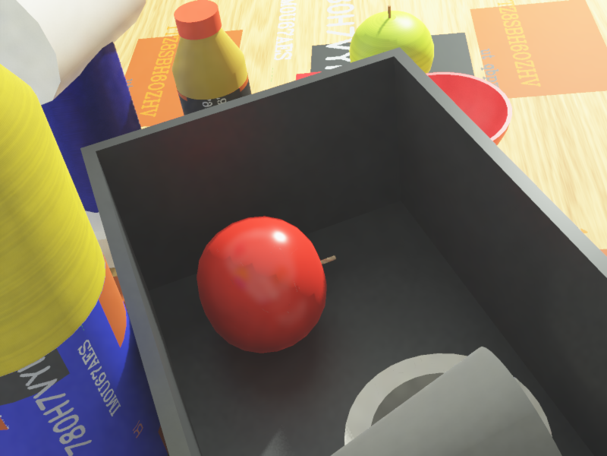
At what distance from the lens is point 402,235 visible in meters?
0.531

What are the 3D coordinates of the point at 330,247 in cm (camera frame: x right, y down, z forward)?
(1.8, 1.3, 53.1)

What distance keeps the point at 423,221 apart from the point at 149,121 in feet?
0.889

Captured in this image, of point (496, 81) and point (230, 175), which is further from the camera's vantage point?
point (496, 81)

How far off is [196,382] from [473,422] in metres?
0.201

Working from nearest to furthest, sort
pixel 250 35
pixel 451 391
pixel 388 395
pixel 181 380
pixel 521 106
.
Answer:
pixel 451 391
pixel 388 395
pixel 181 380
pixel 521 106
pixel 250 35

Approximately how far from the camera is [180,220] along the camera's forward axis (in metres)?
0.495

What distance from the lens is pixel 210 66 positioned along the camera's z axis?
53.0cm

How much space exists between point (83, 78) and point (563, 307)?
30.0 centimetres

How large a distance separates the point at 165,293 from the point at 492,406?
0.877 feet

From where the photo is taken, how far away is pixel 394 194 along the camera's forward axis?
54.9cm

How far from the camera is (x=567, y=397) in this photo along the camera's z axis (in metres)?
0.406

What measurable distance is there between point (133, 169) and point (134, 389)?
0.156m

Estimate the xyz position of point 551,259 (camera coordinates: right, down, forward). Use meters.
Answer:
(0.117, 0.015, 0.373)

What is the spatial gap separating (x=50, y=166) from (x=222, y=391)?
0.221 metres

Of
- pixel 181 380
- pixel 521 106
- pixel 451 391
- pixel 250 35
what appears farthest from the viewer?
pixel 250 35

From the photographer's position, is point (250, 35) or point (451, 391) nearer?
point (451, 391)

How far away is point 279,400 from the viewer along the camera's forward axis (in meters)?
0.447

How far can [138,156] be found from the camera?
45.4 cm

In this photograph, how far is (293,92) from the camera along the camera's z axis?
0.466 m

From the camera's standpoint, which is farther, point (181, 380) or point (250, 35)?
point (250, 35)

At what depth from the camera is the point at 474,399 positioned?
315mm

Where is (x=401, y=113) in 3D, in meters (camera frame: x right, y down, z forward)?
(0.062, -0.072, 0.496)
